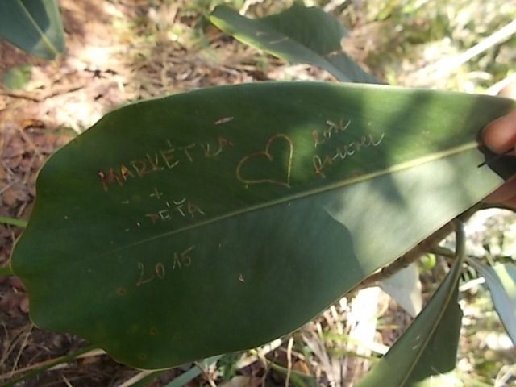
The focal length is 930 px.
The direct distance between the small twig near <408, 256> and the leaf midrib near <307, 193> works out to 111 mm.
